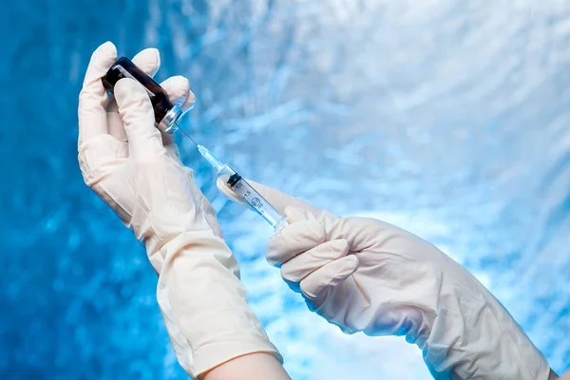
Q: What is the maximum extent of the vial at (152, 89)?
A: 6.1 cm
Q: Ignore everything else; how wide is the syringe barrel?
A: 1.0 cm
Q: What's the depth of the vial at (152, 89) in this frame?
A: 71.1 cm
